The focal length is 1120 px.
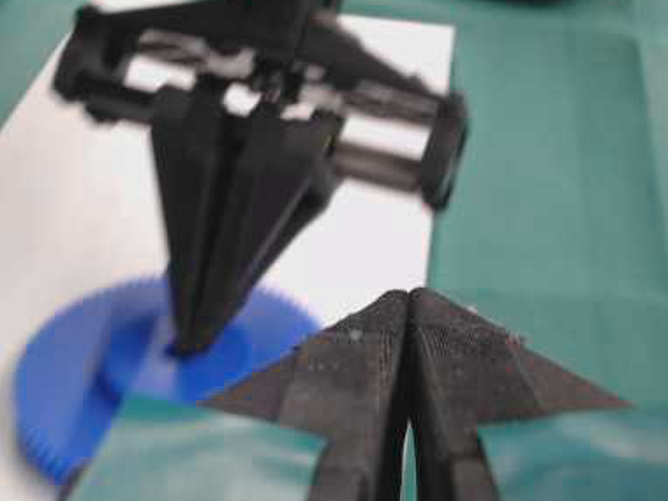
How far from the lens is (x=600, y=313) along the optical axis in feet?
1.594

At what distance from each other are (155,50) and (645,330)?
0.239 meters

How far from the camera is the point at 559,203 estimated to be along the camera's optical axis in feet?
1.811

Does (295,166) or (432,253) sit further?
(432,253)

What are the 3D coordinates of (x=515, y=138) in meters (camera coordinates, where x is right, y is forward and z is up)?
(0.097, 0.599, 0.060)

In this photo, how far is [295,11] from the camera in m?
0.361

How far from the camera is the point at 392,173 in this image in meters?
0.392

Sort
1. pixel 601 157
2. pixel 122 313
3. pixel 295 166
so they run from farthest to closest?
pixel 601 157 → pixel 122 313 → pixel 295 166

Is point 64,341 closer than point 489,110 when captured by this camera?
Yes

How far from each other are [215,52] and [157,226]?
6.64 inches

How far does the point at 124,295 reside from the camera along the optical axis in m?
0.453

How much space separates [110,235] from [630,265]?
239 millimetres

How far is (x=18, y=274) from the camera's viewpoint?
48.7 centimetres

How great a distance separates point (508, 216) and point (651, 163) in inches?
3.94

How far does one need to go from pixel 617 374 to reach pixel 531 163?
159 mm

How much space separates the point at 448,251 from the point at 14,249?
0.636ft

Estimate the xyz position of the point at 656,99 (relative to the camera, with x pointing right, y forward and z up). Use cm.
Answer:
(18.6, 64.5, 8.7)

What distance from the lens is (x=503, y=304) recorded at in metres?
0.486

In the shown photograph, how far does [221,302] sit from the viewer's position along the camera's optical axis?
0.365 metres

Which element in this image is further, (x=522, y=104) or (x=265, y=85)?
(x=522, y=104)

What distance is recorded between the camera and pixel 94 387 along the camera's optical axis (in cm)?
41.3

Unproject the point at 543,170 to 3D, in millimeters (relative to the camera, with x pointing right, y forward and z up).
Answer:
(108, 576, 41)

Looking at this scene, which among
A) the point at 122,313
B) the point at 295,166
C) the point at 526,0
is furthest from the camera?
the point at 526,0
